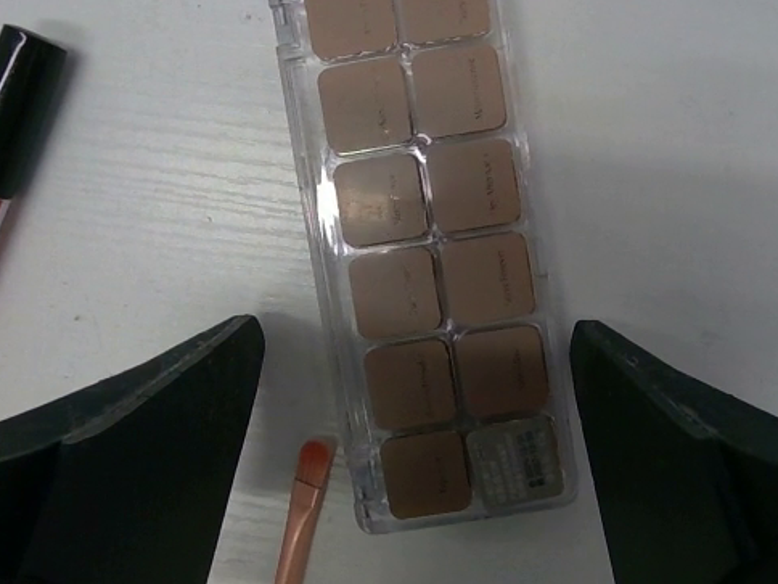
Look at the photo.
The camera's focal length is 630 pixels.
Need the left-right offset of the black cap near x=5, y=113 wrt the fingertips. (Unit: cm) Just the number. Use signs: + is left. +9
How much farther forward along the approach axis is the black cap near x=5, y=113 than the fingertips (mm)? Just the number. 32
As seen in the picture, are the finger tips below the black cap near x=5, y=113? yes
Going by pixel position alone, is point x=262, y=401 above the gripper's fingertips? no
